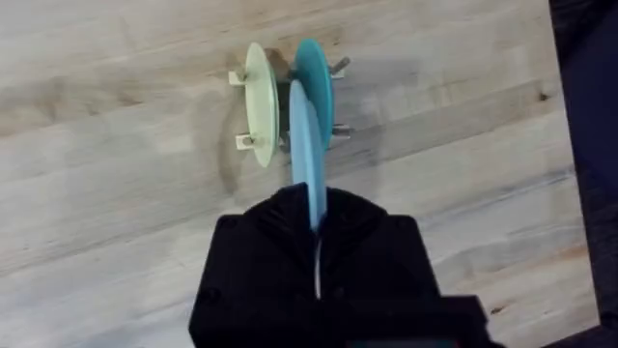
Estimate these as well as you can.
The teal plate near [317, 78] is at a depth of 30.8 cm.
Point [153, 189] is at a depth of 38.6 cm.
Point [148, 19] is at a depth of 36.8 cm.
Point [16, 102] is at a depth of 35.6 cm.
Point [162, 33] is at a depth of 37.2 cm.
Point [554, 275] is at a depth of 48.2 cm.
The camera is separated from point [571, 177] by 47.2 cm.
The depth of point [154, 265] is 39.4 cm.
